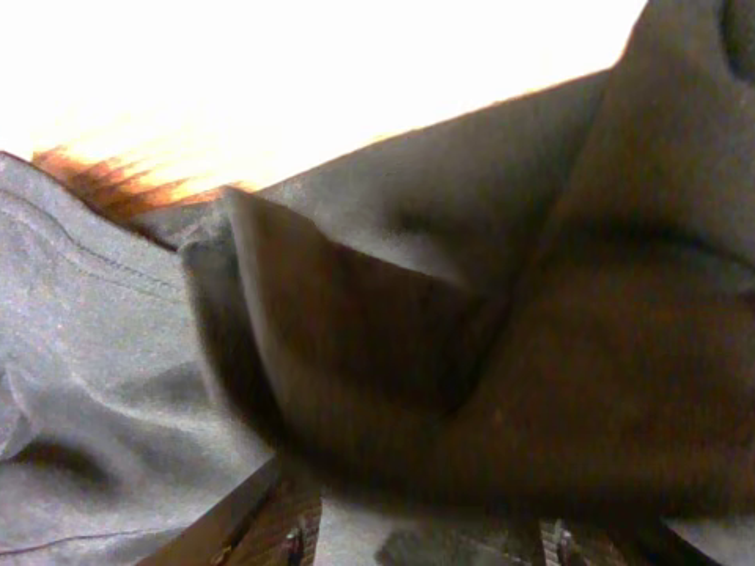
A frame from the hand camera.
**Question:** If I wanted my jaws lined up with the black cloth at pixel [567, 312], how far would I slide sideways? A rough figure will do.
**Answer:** right: 3 centimeters

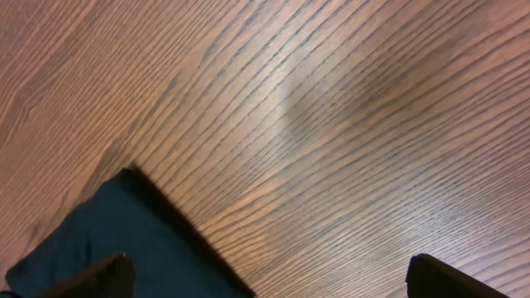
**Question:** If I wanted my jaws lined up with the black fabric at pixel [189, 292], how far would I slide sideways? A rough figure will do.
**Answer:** left: 9 centimeters

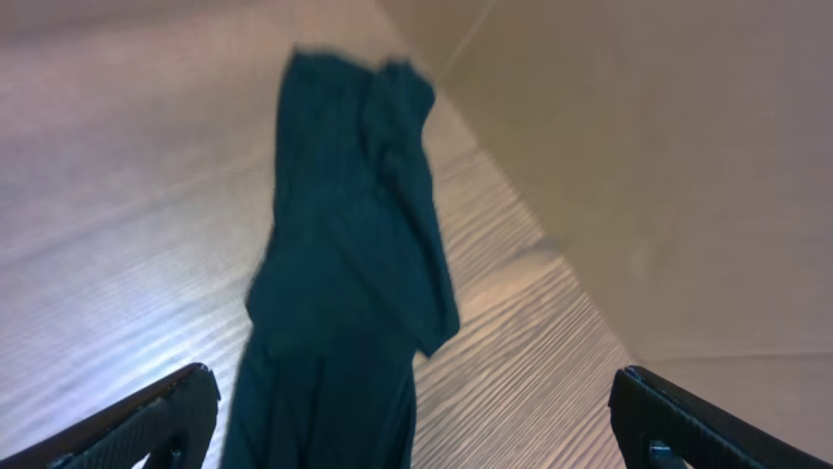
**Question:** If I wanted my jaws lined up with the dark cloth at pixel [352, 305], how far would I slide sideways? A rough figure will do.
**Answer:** left: 5 centimeters

